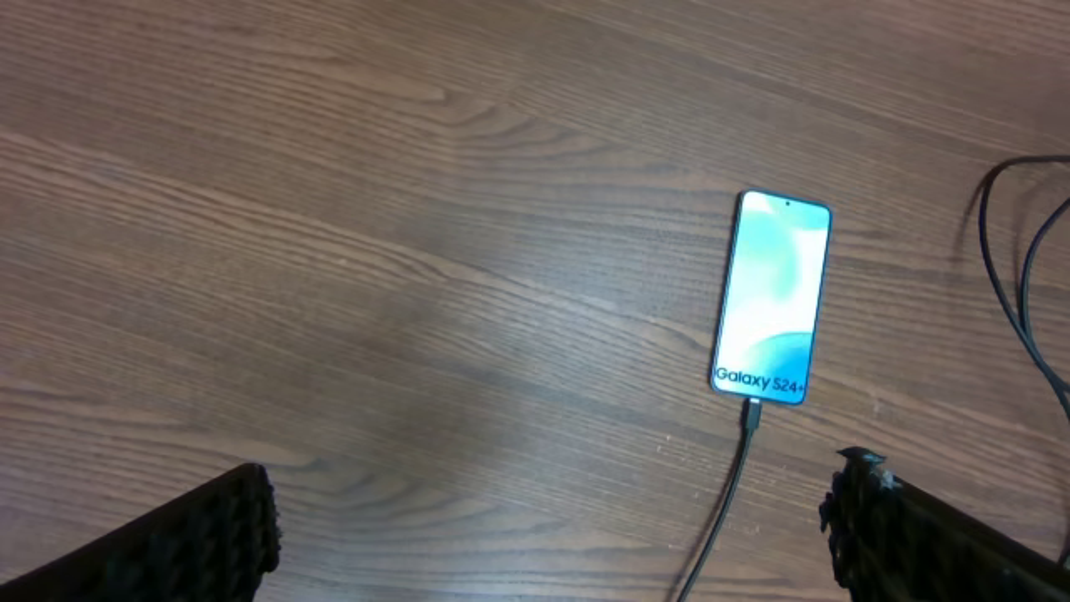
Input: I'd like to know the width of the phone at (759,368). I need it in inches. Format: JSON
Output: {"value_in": 3.0}
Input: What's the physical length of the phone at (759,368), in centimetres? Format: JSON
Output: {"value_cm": 15.4}
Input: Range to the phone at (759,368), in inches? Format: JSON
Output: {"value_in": 16.1}
